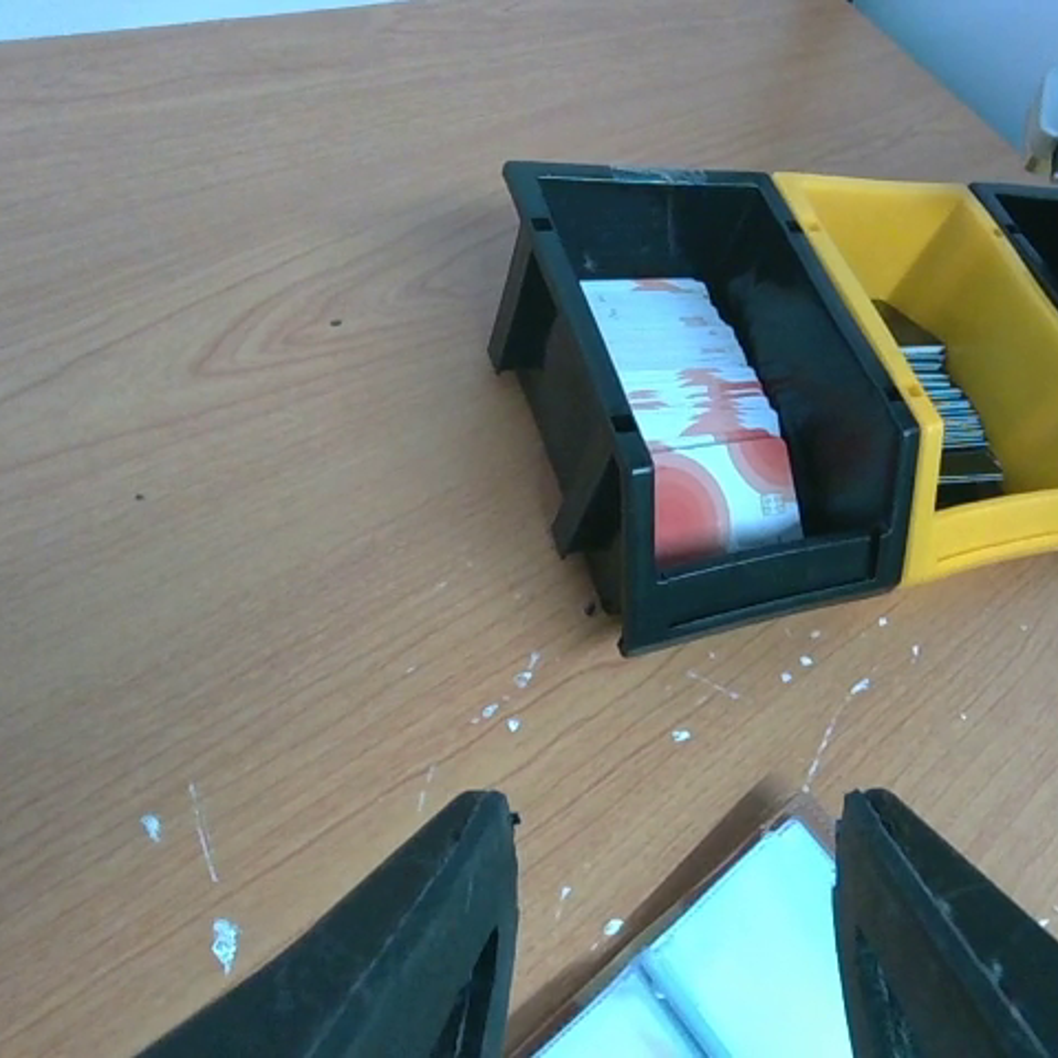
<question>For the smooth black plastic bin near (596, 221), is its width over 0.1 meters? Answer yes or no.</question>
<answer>yes</answer>
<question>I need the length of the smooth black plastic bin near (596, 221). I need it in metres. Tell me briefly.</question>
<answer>0.187 meters or so.</answer>
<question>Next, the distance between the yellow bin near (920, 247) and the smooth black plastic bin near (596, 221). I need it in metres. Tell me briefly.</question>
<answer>Looks like 0.180 meters.</answer>
